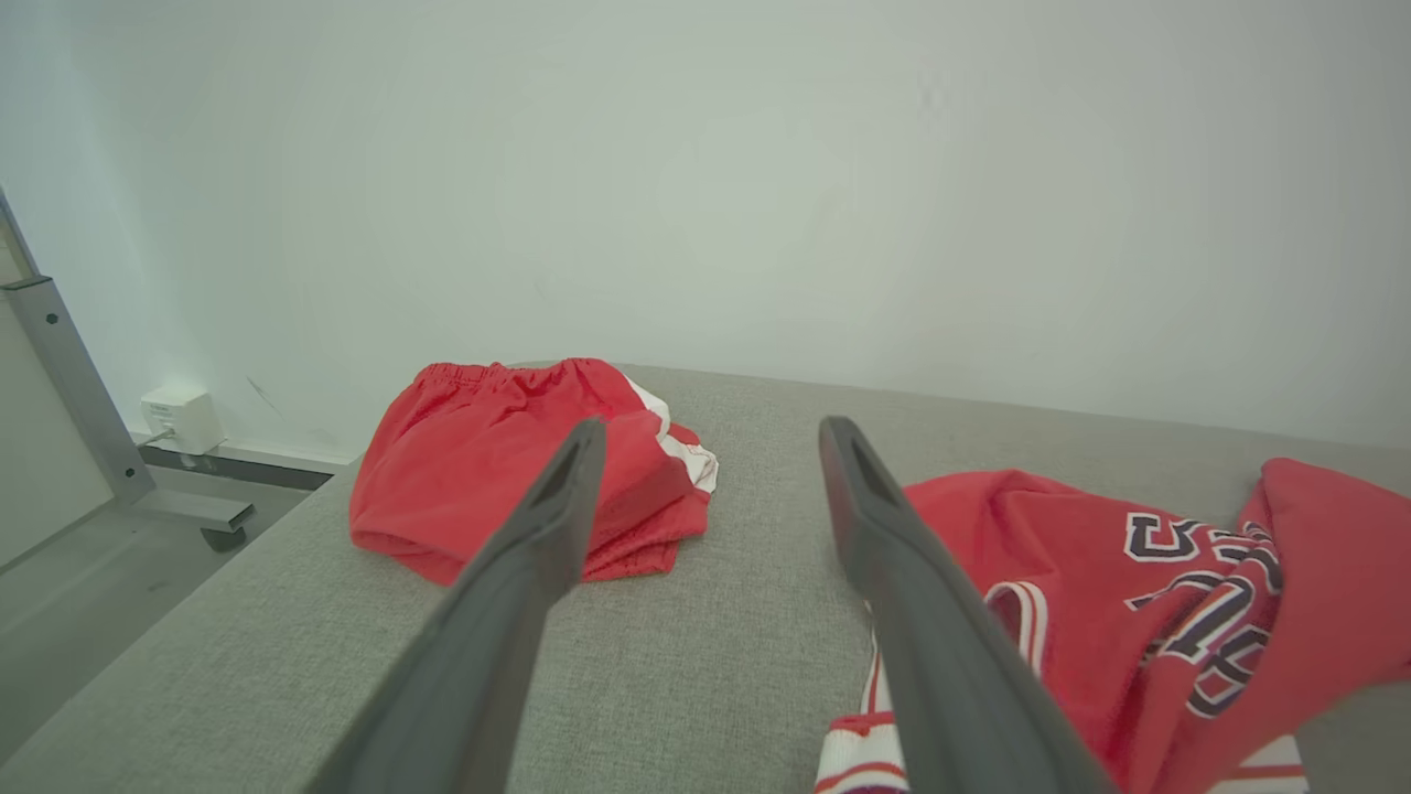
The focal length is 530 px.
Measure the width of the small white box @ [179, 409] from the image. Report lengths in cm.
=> 10.0 cm
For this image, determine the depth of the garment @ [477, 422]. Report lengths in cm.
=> The garment @ [477, 422] sits about 33.4 cm away.
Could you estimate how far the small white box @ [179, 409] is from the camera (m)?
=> 0.737 m.
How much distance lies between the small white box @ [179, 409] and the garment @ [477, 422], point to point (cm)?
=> About 74.6 cm.
